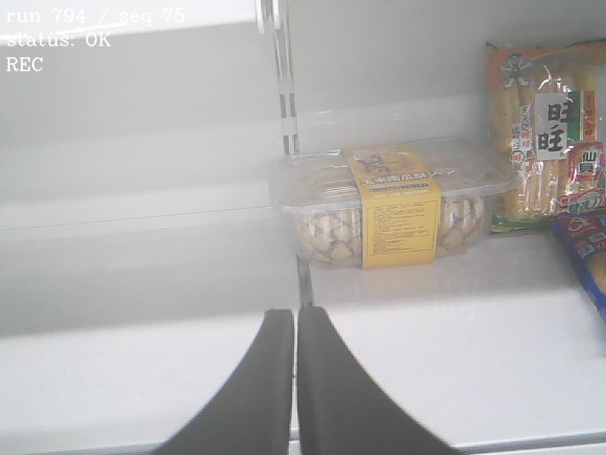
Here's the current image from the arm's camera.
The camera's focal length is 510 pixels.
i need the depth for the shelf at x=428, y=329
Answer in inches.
I'd estimate 17.3 inches.
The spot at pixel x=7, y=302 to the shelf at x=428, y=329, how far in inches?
I get 17.3 inches.
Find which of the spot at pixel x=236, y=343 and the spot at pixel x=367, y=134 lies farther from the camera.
The spot at pixel x=367, y=134 is more distant.
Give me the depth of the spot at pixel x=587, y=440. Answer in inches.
Roughly 13.4 inches.
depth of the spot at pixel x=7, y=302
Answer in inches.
21.6 inches or so.
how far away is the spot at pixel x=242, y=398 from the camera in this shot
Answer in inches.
Around 3.0 inches.
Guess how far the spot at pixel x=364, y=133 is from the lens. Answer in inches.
Approximately 24.3 inches.
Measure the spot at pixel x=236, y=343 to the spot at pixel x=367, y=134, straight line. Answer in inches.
The distance is about 12.1 inches.
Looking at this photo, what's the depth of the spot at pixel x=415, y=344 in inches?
I'd say 16.7 inches.
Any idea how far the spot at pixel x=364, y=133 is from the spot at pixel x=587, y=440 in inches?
I get 15.4 inches.
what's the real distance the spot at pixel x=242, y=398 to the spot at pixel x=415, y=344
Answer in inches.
Looks like 14.5 inches.
